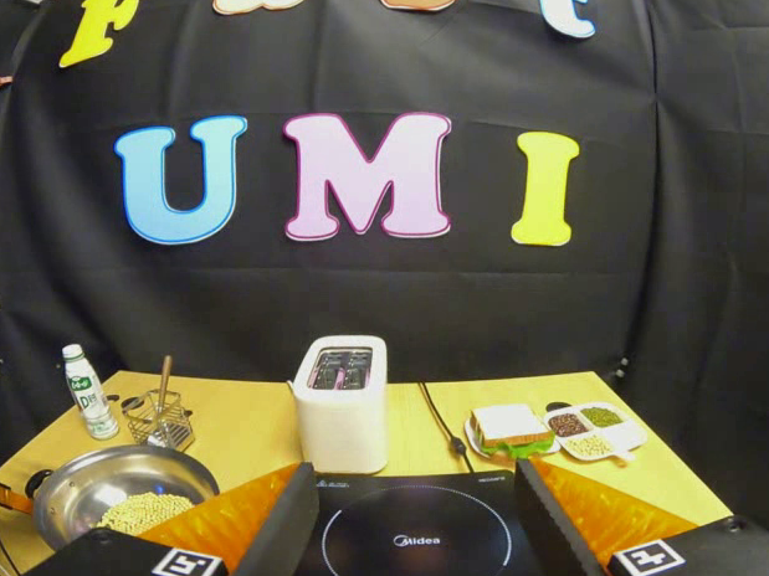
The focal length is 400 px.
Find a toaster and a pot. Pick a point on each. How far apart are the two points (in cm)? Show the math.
Toaster: at (341, 404), depth ≈ 50.3 cm
Pot: at (123, 487), depth ≈ 39.3 cm
Difference in the image plane ≈ 35.8 cm
Depth difference = 50.3 - 39.3 = 11.0 cm
Straight-line distance = √(difference in the image plane² + depth difference²) = √(35.8² + 11.0²) = 37.5 cm
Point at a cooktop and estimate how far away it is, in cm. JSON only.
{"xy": [415, 567], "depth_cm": 31.2}
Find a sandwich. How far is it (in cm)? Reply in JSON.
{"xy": [511, 428], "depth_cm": 59.2}
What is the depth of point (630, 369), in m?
1.063
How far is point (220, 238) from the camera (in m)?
0.833
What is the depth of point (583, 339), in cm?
104.9
